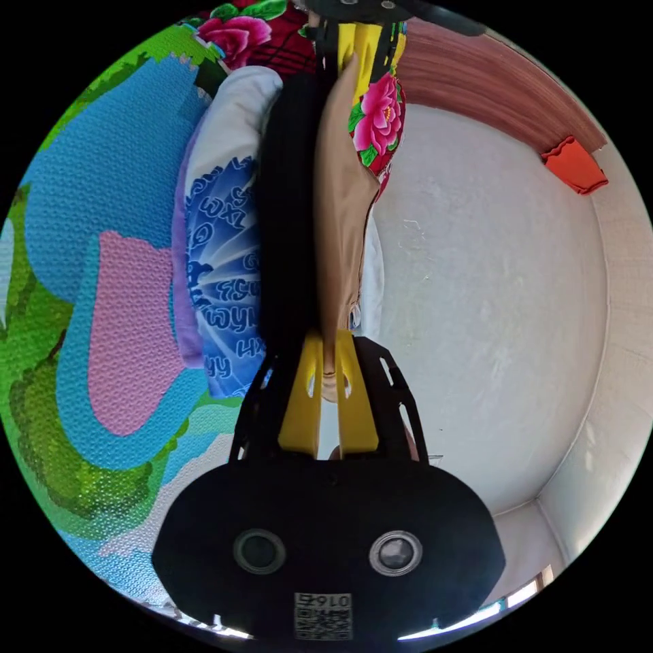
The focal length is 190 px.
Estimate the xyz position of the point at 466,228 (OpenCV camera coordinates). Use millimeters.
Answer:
(748, -556, 779)

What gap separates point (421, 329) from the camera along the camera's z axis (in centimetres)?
95.5

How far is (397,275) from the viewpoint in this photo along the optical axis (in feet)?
3.06

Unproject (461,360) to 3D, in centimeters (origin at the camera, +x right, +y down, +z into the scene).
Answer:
(76.4, 15.9, 93.3)

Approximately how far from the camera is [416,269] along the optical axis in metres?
0.90

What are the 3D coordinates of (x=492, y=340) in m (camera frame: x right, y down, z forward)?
(0.954, 0.046, 0.862)

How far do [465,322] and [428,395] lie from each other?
49.7cm

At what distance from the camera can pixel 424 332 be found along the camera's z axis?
954 mm

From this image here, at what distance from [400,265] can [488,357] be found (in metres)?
0.76

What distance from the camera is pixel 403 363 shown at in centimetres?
102.6

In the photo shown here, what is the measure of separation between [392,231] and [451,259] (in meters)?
0.35

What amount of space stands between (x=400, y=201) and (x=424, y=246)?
11.42 inches

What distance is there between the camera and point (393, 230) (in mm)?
885

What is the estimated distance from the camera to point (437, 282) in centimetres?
87.7

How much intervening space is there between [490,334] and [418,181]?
0.97 meters

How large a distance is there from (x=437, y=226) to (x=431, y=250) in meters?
0.15

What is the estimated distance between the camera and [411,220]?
860 millimetres

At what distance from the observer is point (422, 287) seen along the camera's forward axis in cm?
90.3
